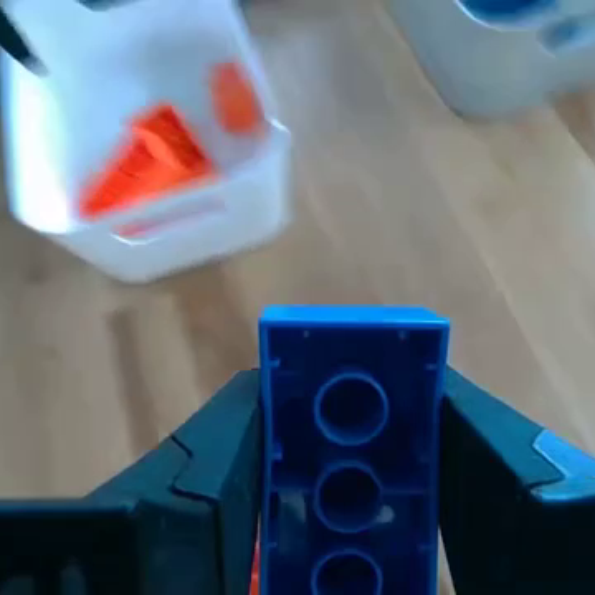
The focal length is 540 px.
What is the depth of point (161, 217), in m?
0.27
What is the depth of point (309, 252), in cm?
32.1
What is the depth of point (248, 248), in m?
0.33
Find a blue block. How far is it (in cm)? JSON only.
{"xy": [352, 364], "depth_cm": 9.0}
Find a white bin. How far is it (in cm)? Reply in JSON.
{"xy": [129, 55], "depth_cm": 38.6}
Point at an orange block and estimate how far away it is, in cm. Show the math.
Pixel: (235, 101)
Edge pixels: (220, 65), (247, 133)
Apparent span = sqrt((247 - 220)^2 + (133 - 65)^2) = 73 px
True span: about 4.5 cm
Depth = focal length * true span / apparent span = 540 * 4.5 / 73 = 33.3 cm
